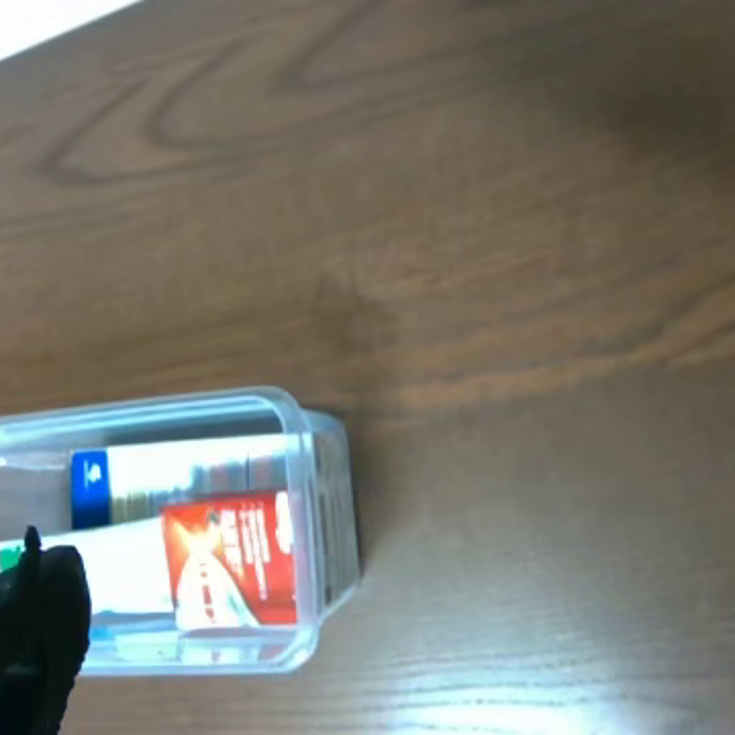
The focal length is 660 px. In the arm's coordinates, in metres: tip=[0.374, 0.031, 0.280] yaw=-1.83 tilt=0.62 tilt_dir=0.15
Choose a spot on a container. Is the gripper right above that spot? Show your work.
Container: at (221, 462)
Spot straight below the gripper: (554, 494)
Error right in the image ≈ -0.187 m
Error up in the image ≈ 0.016 m
Image right, in the arm's axes = (cos(yaw), sin(yaw)) = (cos(-1.83), sin(-1.83)) = (-0.256, -0.967)
Image up, in the arm's axes = (-sin(yaw), cos(yaw)) = (0.967, -0.256)
Move = error right × image right + error up × image up = -0.187 × (-0.256, -0.967) + 0.016 × (0.967, -0.256) = (0.063, 0.177) m
Goal = tip + move = (0.374, 0.031) + (0.063, 0.177) = (0.437, 0.208) m
Distance to move = √(0.063² + 0.177²) = 0.188 m
Lined up (within 0.02 m)? 0.188 ≥ 0.02, so no
